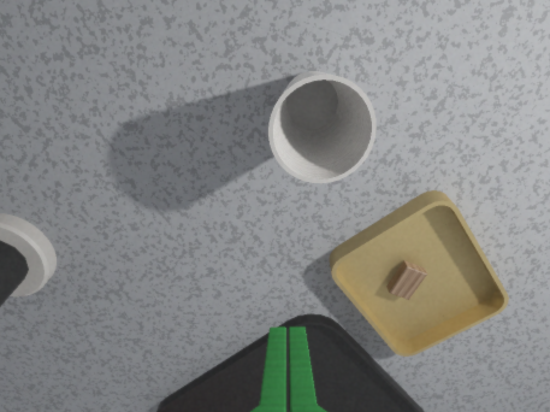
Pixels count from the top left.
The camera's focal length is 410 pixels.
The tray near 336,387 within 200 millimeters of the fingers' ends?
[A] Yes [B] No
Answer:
B
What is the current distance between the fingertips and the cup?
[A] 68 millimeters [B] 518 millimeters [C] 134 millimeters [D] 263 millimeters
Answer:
D
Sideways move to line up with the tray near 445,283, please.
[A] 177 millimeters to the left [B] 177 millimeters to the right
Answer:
B
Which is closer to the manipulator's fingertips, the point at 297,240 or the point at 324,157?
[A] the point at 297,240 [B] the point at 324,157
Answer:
B
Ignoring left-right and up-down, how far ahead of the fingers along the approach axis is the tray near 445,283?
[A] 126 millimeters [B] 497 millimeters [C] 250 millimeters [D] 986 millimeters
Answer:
C
